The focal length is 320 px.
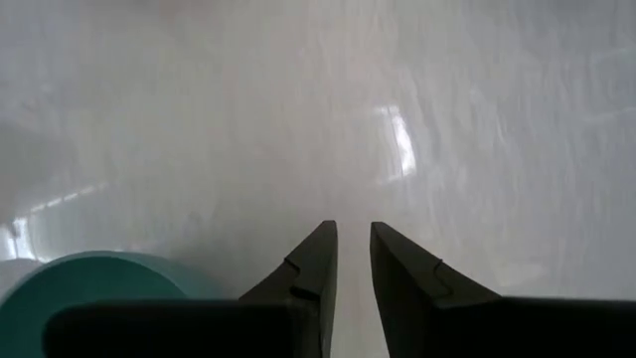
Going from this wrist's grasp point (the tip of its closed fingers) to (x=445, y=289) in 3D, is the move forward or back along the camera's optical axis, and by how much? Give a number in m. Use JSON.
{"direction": "back", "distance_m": 0.047}

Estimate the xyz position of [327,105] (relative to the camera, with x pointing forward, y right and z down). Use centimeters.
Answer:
(24.2, 0.6, -5.5)

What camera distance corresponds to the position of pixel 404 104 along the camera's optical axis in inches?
9.39

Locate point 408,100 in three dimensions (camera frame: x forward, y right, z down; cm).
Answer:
(23.8, 6.6, -5.8)

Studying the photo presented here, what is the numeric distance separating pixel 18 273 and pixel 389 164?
0.300 metres

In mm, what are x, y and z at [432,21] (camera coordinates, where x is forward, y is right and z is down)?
(241, 85, -119)

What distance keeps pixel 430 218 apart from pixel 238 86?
174mm

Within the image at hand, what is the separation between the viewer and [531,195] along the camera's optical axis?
0.227m

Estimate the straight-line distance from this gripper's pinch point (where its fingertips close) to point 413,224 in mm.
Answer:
136

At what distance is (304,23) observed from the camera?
0.248m

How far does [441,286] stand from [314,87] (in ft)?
0.667

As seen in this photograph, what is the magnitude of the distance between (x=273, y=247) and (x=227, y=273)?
4.0cm

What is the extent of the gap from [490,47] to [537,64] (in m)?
0.035

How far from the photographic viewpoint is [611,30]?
0.230 metres

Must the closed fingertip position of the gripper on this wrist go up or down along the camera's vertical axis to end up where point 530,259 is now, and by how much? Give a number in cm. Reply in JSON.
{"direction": "down", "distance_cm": 3.7}

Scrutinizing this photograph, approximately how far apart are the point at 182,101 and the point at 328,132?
0.381ft

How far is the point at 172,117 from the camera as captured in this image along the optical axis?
0.822 feet

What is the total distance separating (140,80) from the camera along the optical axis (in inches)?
10.04

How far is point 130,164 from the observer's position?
251mm

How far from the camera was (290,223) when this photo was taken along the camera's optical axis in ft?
0.781

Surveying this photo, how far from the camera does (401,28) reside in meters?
0.243

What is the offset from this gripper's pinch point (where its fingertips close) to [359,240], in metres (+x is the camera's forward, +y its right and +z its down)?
(0.125, 0.019, 0.025)
